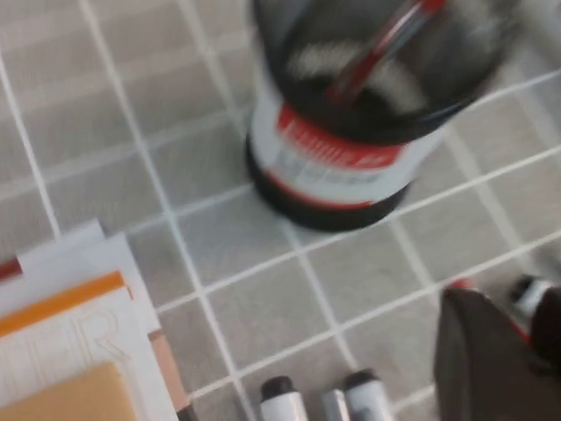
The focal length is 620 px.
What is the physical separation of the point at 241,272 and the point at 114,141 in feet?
0.294

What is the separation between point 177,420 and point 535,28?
10.69 inches

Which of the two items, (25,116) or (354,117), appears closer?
(354,117)

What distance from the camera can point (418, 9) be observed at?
0.762 feet

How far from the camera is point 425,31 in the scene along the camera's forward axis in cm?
25.8

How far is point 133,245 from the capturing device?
11.13 inches

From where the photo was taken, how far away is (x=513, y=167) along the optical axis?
31.3 centimetres

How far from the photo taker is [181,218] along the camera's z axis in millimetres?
290

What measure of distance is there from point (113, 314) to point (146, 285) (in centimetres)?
3.2

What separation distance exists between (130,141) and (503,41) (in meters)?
0.174

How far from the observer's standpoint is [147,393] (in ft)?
0.775

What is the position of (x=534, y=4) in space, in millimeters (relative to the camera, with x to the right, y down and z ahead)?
(135, -110, 337)

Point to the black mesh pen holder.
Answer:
(364,97)

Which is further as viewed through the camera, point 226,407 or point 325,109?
point 226,407

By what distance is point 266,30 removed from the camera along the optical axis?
0.692ft

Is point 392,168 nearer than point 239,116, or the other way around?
point 392,168

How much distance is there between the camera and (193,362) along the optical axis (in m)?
0.267

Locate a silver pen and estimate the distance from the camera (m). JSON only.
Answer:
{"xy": [332, 419], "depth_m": 0.258}

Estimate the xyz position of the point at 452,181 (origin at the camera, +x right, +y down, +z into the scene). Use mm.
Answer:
(84, -14, 307)
